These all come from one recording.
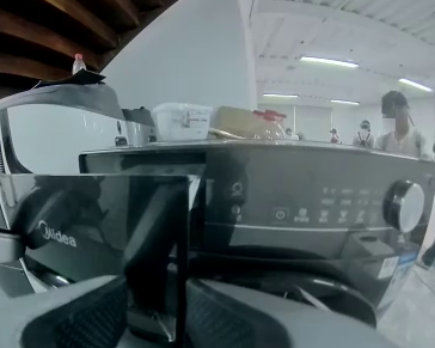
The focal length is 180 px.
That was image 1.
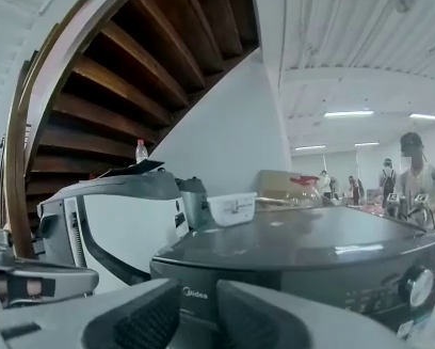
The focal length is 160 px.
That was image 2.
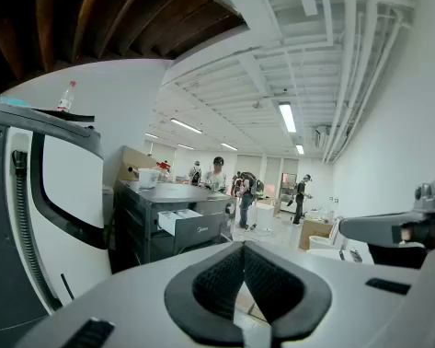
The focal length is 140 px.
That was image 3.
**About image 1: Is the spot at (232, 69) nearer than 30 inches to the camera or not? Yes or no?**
no

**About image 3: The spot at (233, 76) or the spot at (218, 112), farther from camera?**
the spot at (218, 112)

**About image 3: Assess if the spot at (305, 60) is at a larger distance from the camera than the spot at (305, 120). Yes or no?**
no

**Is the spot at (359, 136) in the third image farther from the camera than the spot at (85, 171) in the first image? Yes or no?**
yes

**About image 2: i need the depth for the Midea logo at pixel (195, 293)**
8.7 inches

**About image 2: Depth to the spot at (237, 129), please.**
64.7 inches

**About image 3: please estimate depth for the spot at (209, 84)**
90.3 inches

